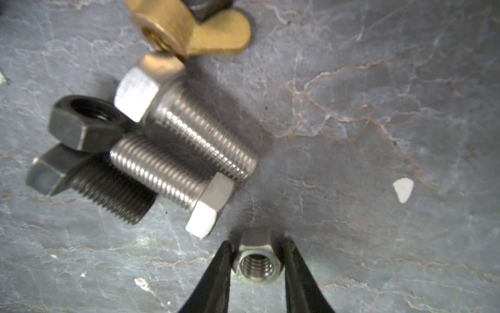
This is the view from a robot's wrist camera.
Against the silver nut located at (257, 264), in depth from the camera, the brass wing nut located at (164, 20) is closer.
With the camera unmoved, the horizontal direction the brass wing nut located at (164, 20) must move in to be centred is right.
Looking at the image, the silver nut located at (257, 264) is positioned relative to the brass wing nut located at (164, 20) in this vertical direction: down.
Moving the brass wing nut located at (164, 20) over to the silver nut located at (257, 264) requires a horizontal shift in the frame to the right.
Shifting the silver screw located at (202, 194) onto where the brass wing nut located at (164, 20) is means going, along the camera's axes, 0.3 inches left, 2.0 inches up and 0.5 inches back.
